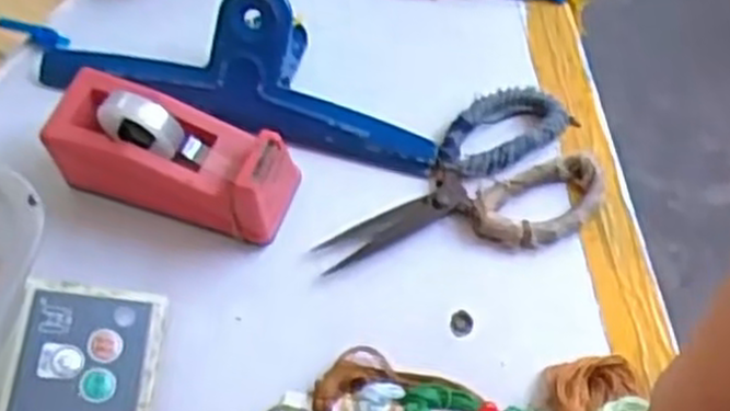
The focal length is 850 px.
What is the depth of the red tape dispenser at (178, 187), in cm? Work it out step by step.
Endpoints: (48, 118), (290, 203)
True size ≈ 17.1 cm
Size in the image = √((290 − 48)² + (203 − 118)²) = 256 px
Distance = focal length × true size ÷ size in the image = 850 × 17.1 ÷ 256 = 56.8 cm
